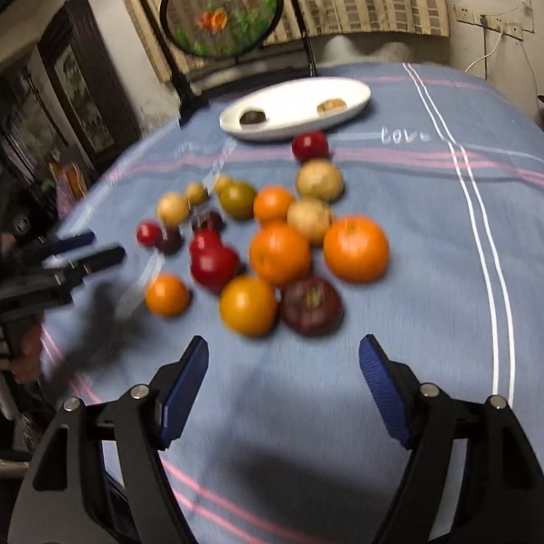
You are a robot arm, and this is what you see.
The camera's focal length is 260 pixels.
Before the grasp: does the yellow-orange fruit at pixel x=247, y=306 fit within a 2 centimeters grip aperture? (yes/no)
No.
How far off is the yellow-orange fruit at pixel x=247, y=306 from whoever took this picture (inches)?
5.9 inches.
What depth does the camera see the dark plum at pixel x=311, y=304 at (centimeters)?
15.5 centimeters.
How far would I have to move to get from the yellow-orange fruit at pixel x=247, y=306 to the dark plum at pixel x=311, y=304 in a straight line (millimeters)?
38 millimeters.
